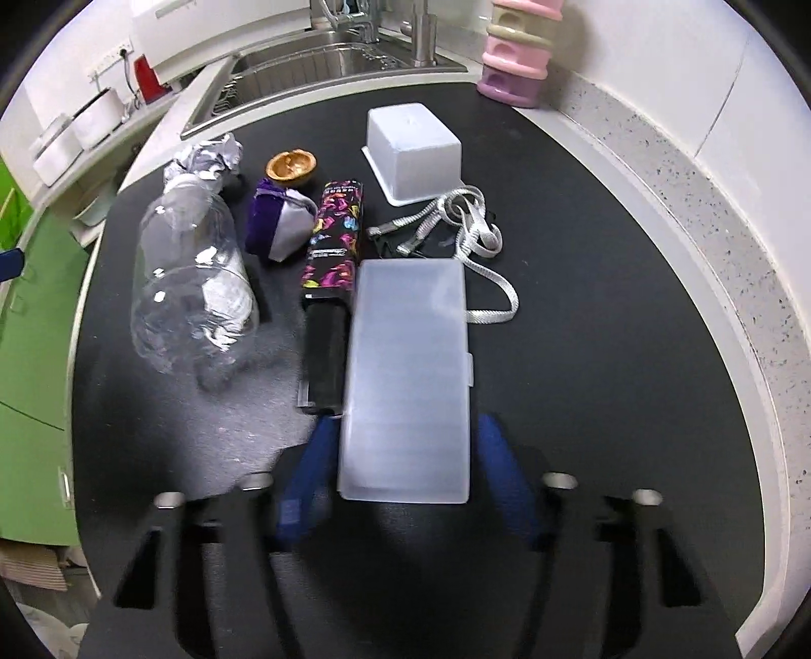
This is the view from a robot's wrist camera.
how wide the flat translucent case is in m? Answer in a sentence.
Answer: Measured across, the flat translucent case comes to 0.050 metres.
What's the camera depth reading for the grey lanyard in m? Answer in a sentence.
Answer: The camera sees the grey lanyard at a depth of 0.150 metres.
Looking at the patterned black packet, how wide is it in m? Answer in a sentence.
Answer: The span of the patterned black packet from edge to edge is 0.022 metres.
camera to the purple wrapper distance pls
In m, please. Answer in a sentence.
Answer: The purple wrapper appears at a camera distance of 0.138 metres.
